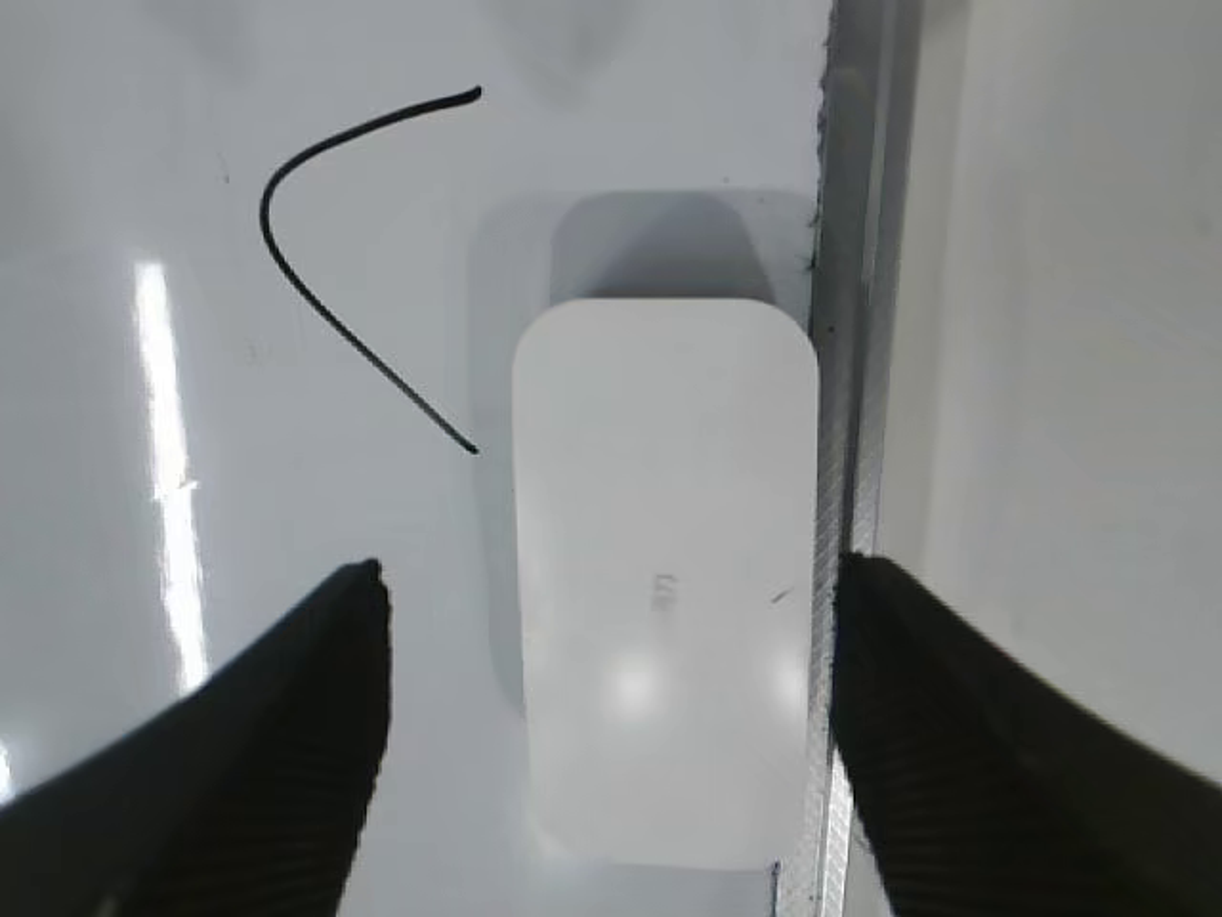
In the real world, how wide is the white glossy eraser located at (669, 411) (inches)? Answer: approx. 2.3 inches
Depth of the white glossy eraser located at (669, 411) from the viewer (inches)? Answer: approx. 7.1 inches
